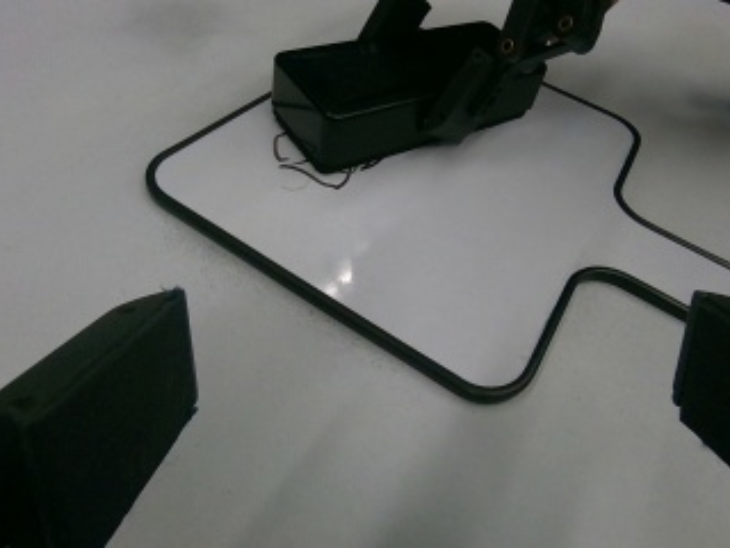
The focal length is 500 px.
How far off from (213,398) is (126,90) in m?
0.163

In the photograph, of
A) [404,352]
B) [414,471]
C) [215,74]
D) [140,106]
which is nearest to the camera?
[414,471]

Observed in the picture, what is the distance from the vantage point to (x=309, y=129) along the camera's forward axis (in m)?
0.201

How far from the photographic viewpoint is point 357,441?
0.459 feet

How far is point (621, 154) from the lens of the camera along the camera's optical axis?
247 mm

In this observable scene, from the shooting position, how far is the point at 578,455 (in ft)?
0.475

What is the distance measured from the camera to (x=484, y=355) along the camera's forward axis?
6.33 inches

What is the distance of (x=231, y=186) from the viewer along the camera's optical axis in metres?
0.196

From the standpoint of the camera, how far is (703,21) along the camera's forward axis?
15.70 inches

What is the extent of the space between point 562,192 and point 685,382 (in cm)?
15.2

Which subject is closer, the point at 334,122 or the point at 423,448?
the point at 423,448

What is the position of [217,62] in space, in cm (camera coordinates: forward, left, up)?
(25.8, 7.5, 10.9)

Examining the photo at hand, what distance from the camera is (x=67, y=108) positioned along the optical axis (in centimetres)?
21.9

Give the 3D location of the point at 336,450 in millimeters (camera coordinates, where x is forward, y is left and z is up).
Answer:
(138, 8, -49)

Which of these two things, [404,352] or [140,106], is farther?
[140,106]

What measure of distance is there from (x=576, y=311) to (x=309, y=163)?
4.81 inches

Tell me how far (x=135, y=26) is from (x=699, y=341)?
0.982 ft

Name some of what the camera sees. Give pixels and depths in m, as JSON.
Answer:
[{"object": "eraser", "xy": [363, 97], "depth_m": 0.200}, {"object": "thin dark scribble", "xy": [313, 172], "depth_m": 0.207}]
